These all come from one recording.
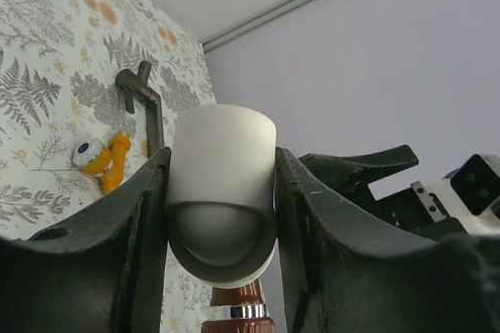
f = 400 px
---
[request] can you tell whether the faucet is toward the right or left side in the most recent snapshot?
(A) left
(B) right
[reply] (A)
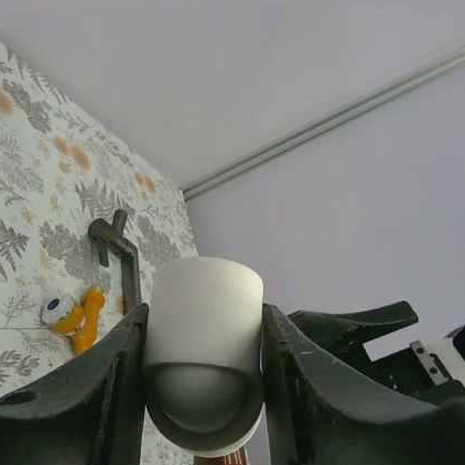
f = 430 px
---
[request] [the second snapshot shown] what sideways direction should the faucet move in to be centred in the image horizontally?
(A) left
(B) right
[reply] (B)
